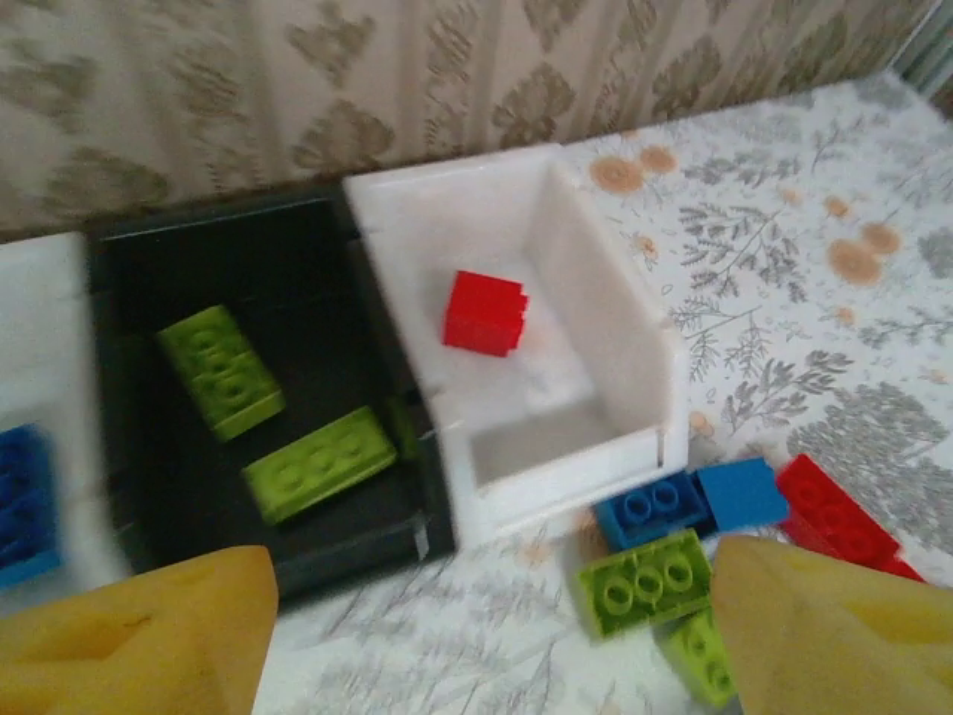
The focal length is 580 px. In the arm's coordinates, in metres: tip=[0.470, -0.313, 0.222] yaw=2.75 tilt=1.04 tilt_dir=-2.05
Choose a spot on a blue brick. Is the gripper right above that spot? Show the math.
Blue brick: pixel (24, 499)
Spot straight below the gripper: (429, 675)
Error right in the image: about -0.178 m
Error up in the image: about 0.064 m
Image right, in the arm's axes = (cos(yaw), sin(yaw)) = (cos(2.75), sin(2.75)) = (-0.924, 0.382)
Image up, in the arm's axes = (-sin(yaw), cos(yaw)) = (-0.382, -0.924)
Move = error right * image right + error up * image up = -0.178 * (-0.924, 0.382) + 0.064 * (-0.382, -0.924) = (0.140, -0.127) m
New position = tip + move = (0.470, -0.313) + (0.140, -0.127) = (0.610, -0.440) m
Distance to move = sqrt(0.140^2 + (-0.127)^2) = 0.189 m
Lined up (within 0.02 m)? 0.189 >= 0.02, so no
